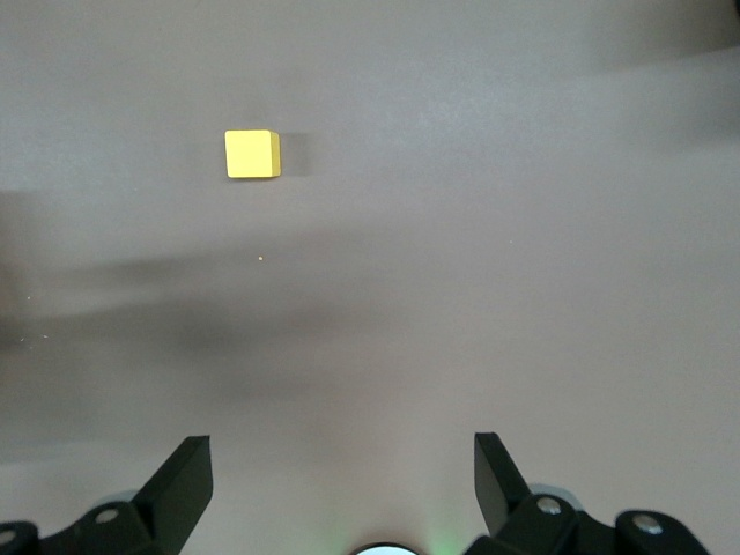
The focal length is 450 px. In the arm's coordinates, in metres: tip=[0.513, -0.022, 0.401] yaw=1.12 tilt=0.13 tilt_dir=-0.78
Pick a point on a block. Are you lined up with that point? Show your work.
Block: at (252, 154)
Going straight down, the gripper lands at: (373, 251)
Offset right in the image ≈ -0.128 m
Offset up in the image ≈ 0.117 m
Image right, in the arm's axes = (cos(yaw), sin(yaw)) = (cos(1.12), sin(1.12)) = (0.436, 0.900)
Image up, in the arm's axes = (-sin(yaw), cos(yaw)) = (-0.900, 0.436)
Move = offset right × image right + offset up × image up = -0.128 × (0.436, 0.900) + 0.117 × (-0.900, 0.436) = (-0.161, -0.064) m
Goal = tip + move = (0.513, -0.022) + (-0.161, -0.064) = (0.352, -0.086) m
Distance to move = √((-0.161)² + (-0.064)²) = 0.173 m
Lined up (within 0.02 m)? 0.173 ≥ 0.02, so no
